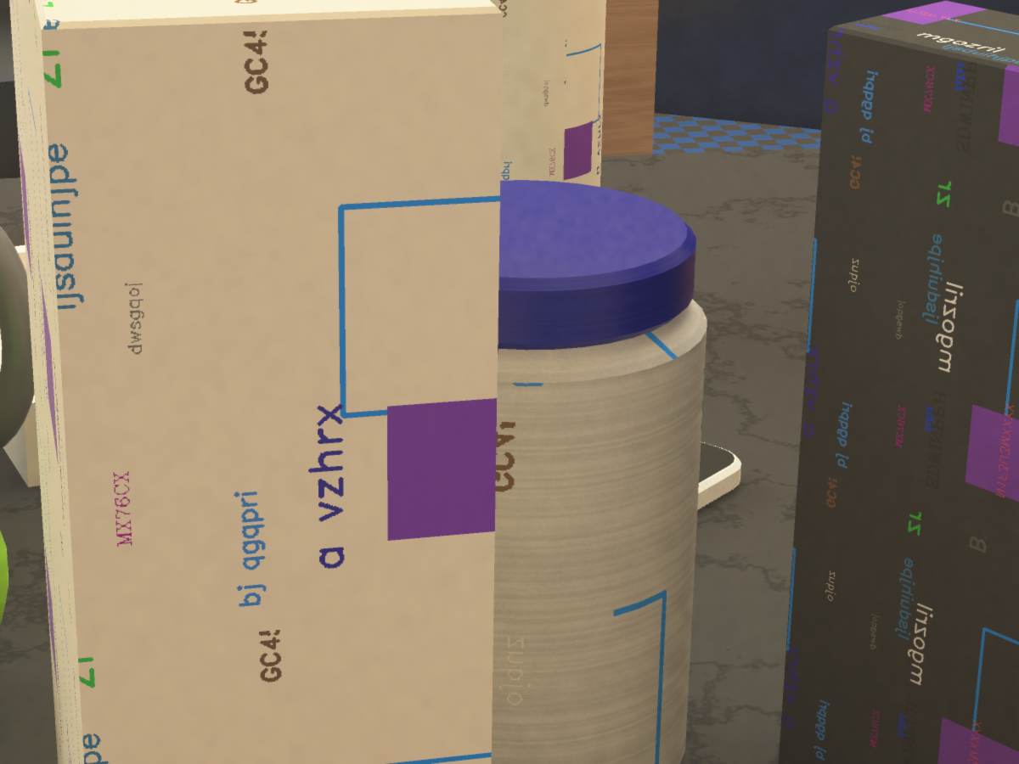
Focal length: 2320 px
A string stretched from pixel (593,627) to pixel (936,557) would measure 7cm.
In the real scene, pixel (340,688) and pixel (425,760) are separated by 2cm, point to point.
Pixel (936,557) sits 47cm from the camera.
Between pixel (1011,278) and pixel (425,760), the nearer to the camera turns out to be pixel (425,760).
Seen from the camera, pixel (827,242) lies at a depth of 47cm.
